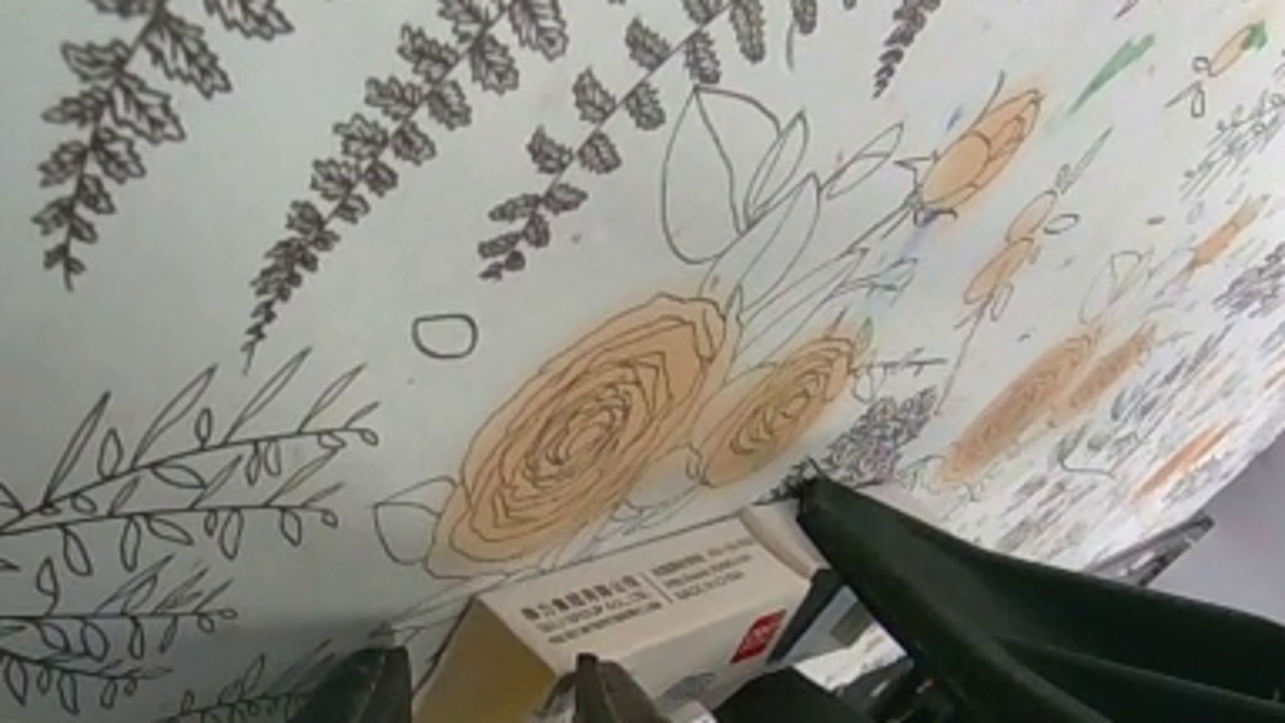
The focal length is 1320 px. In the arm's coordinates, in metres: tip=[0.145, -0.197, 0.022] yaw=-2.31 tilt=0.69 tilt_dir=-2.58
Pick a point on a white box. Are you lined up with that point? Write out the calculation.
White box: at (684, 610)
Where the gripper would land, going straight down: (469, 658)
Offset right in the image ≈ 0.028 m
Offset up in the image ≈ -0.013 m (measured in the arm's xy plane; from this camera angle, the point appears above the landing spot)
Image right, in the arm's axes = (cos(yaw), sin(yaw)) = (cos(-2.31), sin(-2.31)) = (-0.674, -0.739)
Image up, in the arm's axes = (-sin(yaw), cos(yaw)) = (0.739, -0.674)
Move = offset right · image right + offset up · image up = 0.028 · (-0.674, -0.739) + (-0.013) · (0.739, -0.674) = (-0.028, -0.012) m
Goal = tip + move = (0.145, -0.197) + (-0.028, -0.012) = (0.117, -0.209) m
Distance to move = √((-0.028)² + (-0.012)²) = 0.030 m
Lined up (within 0.02 m)? 0.030 ≥ 0.02, so no
